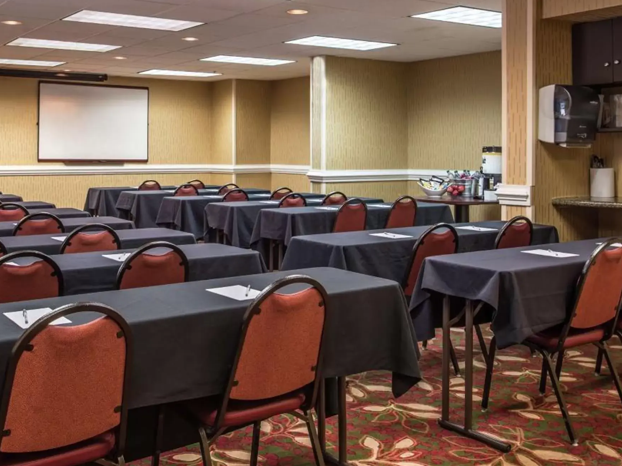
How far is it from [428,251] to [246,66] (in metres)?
8.09

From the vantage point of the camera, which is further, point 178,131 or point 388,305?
point 178,131

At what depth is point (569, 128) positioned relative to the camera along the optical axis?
6199 mm

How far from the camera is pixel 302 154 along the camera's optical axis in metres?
14.4

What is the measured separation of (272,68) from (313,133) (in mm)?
1979

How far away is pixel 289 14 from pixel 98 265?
15.8 ft

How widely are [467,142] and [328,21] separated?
3.84m

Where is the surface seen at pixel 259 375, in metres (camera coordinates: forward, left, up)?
(2.55, 0.17, -0.47)

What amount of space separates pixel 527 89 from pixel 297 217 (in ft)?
7.16

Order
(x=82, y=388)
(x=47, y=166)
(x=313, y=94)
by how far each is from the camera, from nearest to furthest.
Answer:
(x=82, y=388)
(x=313, y=94)
(x=47, y=166)

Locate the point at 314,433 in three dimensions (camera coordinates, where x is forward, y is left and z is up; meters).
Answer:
(2.78, -0.01, -0.72)

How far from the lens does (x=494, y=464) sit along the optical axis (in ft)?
11.2

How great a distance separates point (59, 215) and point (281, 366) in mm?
4977

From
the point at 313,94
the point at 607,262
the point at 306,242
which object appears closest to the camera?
the point at 607,262

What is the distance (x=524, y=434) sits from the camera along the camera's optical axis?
12.5 ft

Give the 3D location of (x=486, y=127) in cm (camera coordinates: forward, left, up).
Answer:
(1137, -245, 148)

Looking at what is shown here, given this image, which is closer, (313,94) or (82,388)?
(82,388)

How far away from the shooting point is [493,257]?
4200mm

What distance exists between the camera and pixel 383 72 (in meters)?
12.0

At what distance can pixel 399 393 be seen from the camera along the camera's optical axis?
3.14 meters

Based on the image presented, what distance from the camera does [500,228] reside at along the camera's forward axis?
5.89m

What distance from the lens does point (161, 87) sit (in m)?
14.6

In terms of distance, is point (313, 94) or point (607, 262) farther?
point (313, 94)
